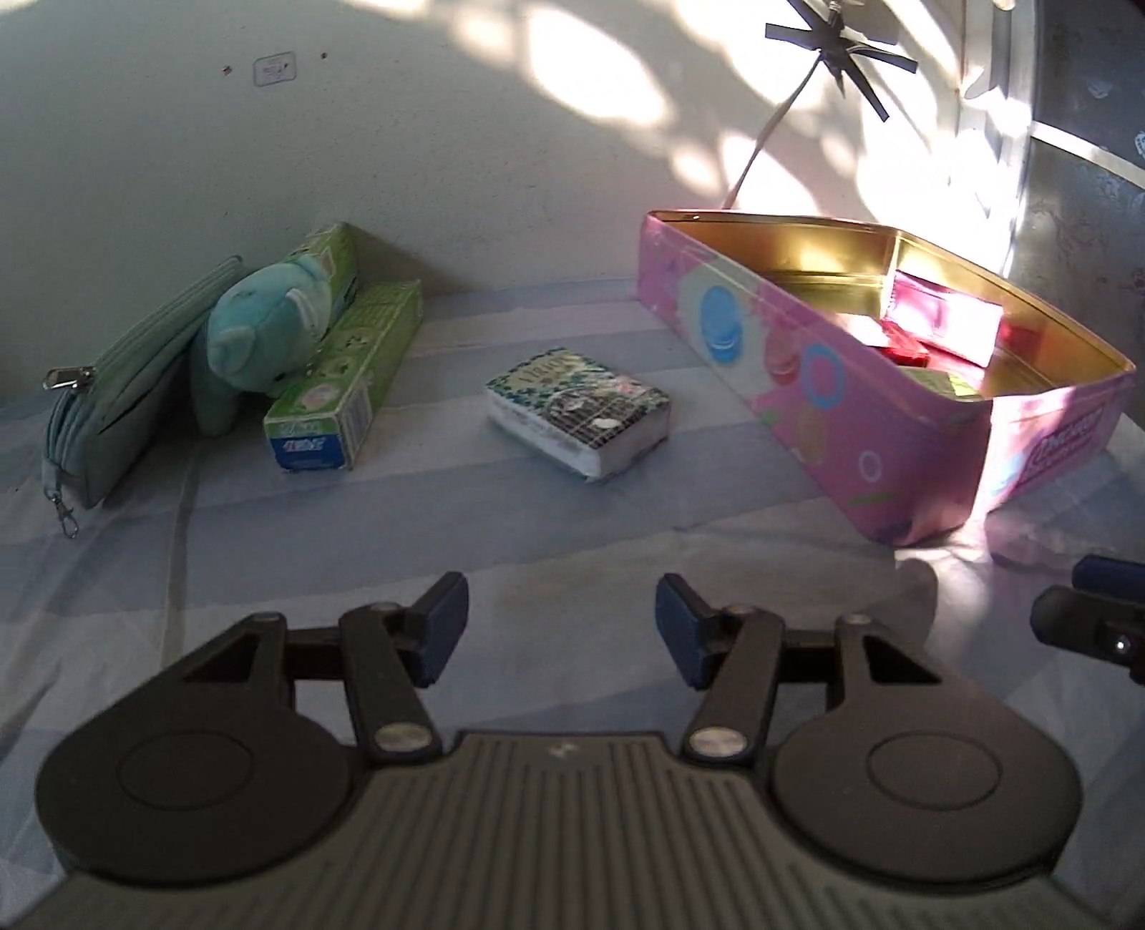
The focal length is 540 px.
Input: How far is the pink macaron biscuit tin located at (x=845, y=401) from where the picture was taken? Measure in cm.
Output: 20.1 cm.
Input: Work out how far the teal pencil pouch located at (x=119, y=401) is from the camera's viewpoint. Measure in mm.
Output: 185 mm.
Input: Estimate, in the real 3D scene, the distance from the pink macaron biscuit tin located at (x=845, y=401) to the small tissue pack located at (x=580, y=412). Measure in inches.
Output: 4.5 in.
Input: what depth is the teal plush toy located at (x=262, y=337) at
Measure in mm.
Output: 217 mm.
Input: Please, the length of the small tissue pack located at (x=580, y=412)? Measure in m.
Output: 0.082 m.
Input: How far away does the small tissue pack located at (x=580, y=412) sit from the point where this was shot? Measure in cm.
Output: 23.3 cm.
